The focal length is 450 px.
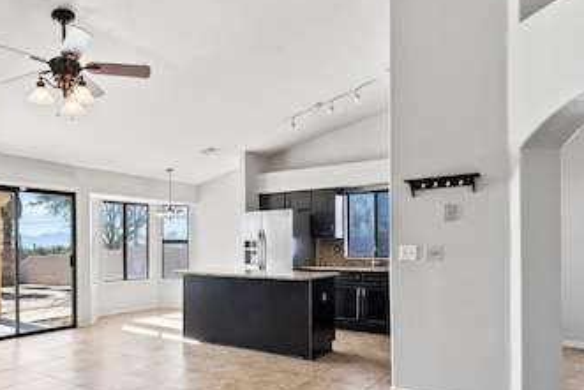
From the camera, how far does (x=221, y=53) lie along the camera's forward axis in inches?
179

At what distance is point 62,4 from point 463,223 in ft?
11.4

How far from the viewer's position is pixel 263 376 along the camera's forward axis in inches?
169

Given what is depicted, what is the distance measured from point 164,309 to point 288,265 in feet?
10.3

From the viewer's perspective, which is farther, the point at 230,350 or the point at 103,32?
the point at 230,350

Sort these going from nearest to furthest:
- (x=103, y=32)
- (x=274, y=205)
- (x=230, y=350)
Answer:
(x=103, y=32)
(x=230, y=350)
(x=274, y=205)

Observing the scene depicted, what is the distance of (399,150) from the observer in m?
4.22

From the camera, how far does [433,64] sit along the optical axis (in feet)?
13.6

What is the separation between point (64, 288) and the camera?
7.21m

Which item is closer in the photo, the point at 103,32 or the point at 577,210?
the point at 103,32

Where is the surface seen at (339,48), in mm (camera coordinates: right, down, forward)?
(428, -1509, 5129)

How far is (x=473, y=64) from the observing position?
13.1 feet

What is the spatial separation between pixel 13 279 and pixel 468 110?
604 cm

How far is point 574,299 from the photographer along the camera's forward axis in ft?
20.1

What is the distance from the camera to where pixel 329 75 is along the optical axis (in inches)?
225

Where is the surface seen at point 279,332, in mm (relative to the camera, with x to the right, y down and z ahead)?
(-179, 1609, 5197)

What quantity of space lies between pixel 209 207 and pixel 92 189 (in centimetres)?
269

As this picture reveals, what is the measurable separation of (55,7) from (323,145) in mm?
5393

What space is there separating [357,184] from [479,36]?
3543 millimetres

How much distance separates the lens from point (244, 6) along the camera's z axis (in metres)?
3.89

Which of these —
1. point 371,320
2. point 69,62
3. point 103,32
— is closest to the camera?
point 69,62

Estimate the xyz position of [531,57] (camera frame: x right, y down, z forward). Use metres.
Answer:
(1.61, -0.93, 3.67)
